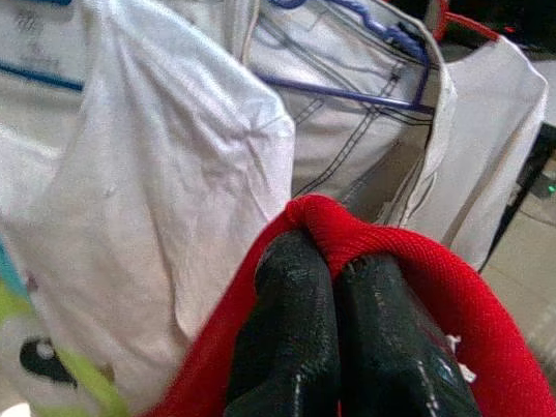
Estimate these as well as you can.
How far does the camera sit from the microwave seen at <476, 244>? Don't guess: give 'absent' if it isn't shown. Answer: absent
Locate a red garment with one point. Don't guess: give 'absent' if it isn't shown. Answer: <427, 292>
